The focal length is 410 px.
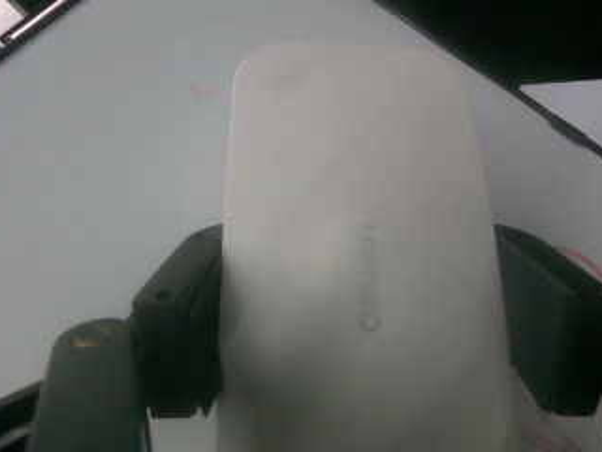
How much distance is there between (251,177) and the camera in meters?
0.09

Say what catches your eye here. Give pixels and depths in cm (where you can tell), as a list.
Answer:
- white eraser (356, 255): 8.1 cm
- whiteboard (61, 209)

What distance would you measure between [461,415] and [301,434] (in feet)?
0.10

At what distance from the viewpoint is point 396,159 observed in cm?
8.9

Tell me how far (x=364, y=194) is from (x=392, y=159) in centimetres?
1.1

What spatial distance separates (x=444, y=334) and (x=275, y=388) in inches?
1.32

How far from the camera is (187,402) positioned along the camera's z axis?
71 millimetres

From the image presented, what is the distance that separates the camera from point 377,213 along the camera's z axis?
0.276 feet

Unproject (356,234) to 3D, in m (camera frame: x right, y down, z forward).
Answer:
(0.011, 0.002, 0.083)

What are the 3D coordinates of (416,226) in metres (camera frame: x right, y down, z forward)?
(0.024, 0.000, 0.084)

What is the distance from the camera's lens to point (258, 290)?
3.15 inches

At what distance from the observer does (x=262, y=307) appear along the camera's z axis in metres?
0.08

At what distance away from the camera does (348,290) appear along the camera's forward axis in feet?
0.26

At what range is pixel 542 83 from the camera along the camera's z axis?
1.153ft

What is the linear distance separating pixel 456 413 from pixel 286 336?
3.4 centimetres
